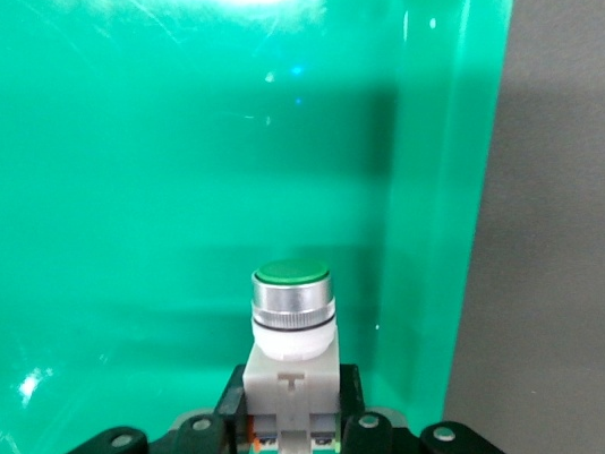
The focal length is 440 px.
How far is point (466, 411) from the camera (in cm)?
22.0
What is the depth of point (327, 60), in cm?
15.1
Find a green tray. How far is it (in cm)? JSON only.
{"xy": [175, 130], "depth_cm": 16.0}
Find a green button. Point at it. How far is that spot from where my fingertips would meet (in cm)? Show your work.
Where the fingertips would meet: at (297, 409), depth: about 16.4 cm
Green button: at (284, 272), depth: about 14.6 cm
Forward = object depth - fingertip depth = 14.6 - 16.4 = -1.8 cm
Right of the fingertips: about -0.3 cm
Down from the fingertips: about -5.3 cm
Straight-line distance = sqrt(forward^2 + right^2 + down^2) = sqrt((-1.8)^2 + (-0.3)^2 + (-5.3)^2) = 5.6 cm
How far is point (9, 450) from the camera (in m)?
0.225
